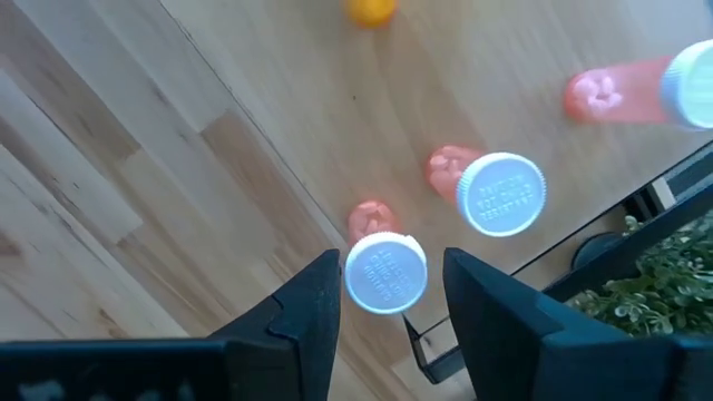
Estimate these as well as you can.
### Suppose the photo is turned upside down. Does the pink medicine bottle near (x=654, y=90) end up nearer the bottom than the white cap near (x=384, y=266)?
Yes

### To carry something from the white cap near (x=384, y=266) over to the pink medicine bottle near (x=654, y=90), which direction in the camera image does the arm travel, left or right?
Right

### If the pink medicine bottle near (x=654, y=90) were slid sideways to the farther side edge of the photo, which edge would it reach, left or right?
Left

